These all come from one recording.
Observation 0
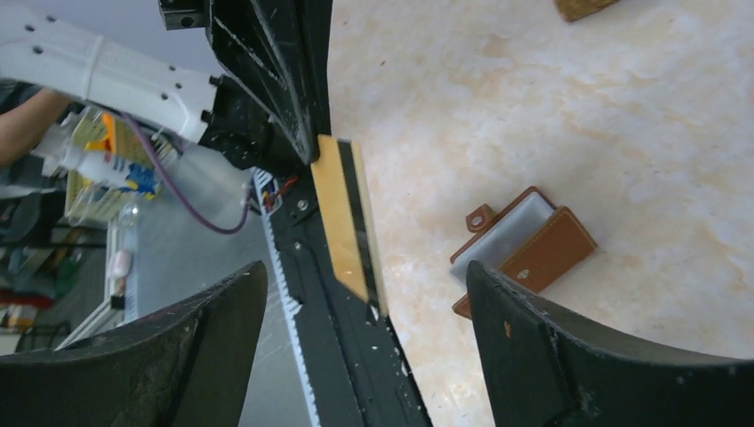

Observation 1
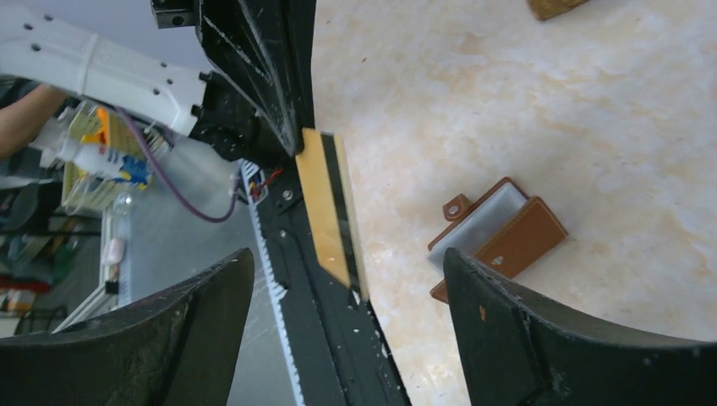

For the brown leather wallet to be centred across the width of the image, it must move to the left.
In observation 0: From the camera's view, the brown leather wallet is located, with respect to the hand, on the right.
